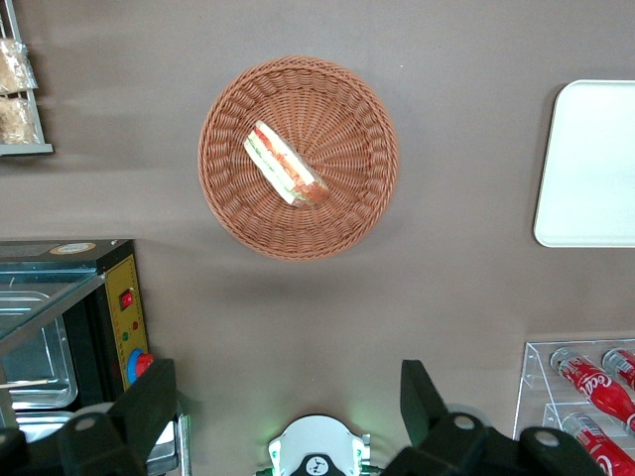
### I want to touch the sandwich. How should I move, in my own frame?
33 mm to the left, 97 mm up and 379 mm forward, relative to the hand.

